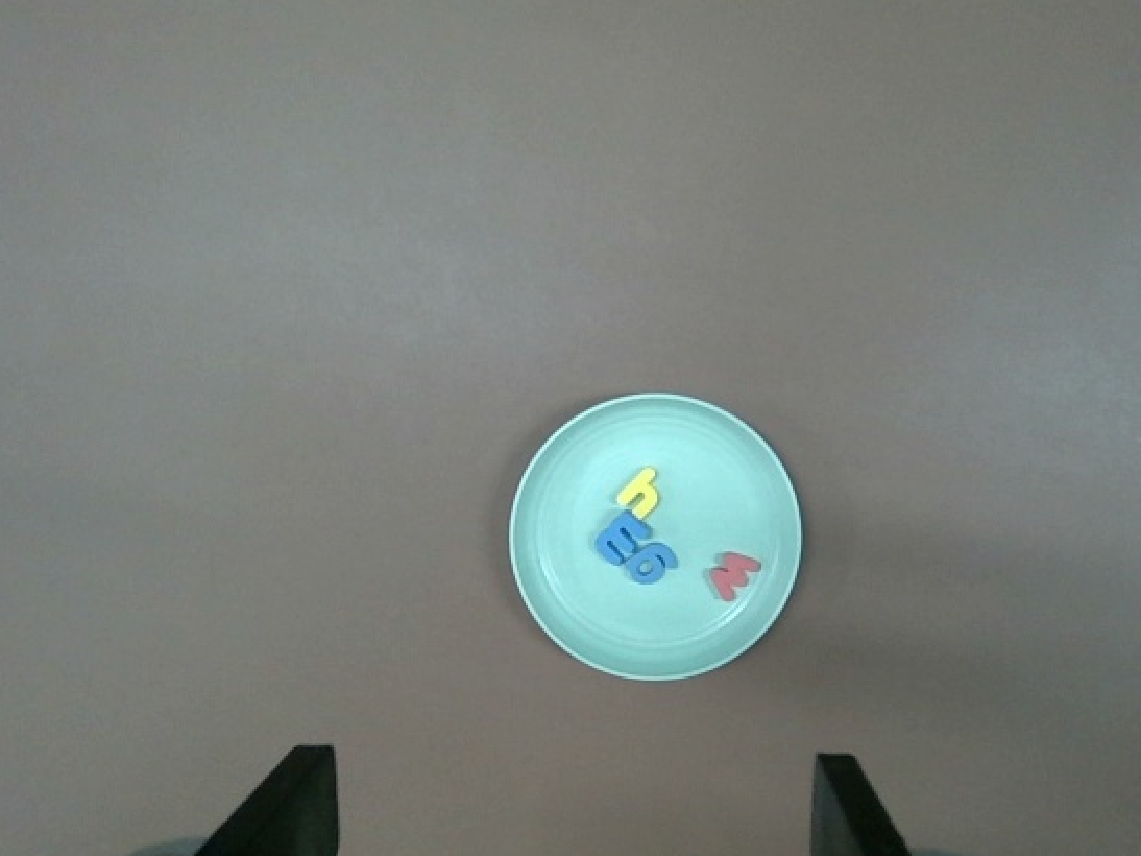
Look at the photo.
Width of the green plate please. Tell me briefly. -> The green plate: about 19.9 cm.
